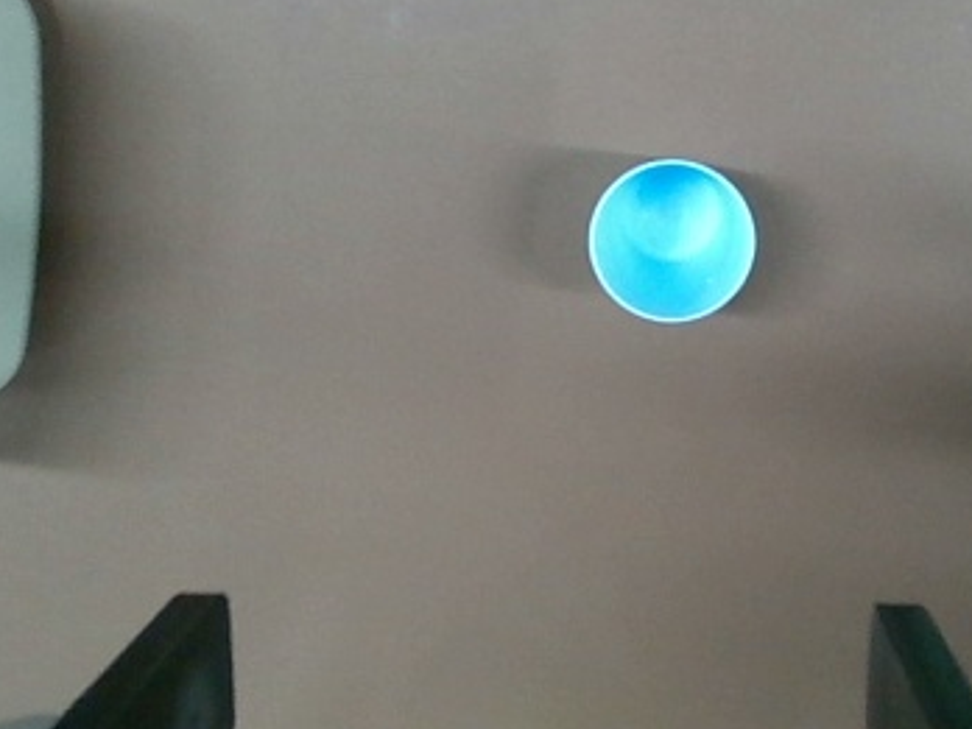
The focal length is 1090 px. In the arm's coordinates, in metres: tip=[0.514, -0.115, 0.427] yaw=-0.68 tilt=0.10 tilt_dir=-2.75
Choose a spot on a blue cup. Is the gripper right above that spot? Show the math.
Blue cup: at (671, 233)
Where the gripper would land: (637, 232)
Offset right in the picture ≈ 0.018 m
Offset up in the picture ≈ -0.001 m
Picture right, in the arm's axes = (cos(yaw), sin(yaw)) = (cos(-0.68), sin(-0.68)) = (0.778, -0.629)
Picture up, in the arm's axes = (-sin(yaw), cos(yaw)) = (0.629, 0.778)
Move = offset right × picture right + offset up × picture up = 0.018 × (0.778, -0.629) + (-0.001) × (0.629, 0.778) = (0.013, -0.012) m
New position = tip + move = (0.514, -0.115) + (0.013, -0.012) = (0.527, -0.127) m
Distance to move = √(0.013² + (-0.012)²) = 0.018 m
Lined up (within 0.02 m)? 0.018 < 0.02, so yes
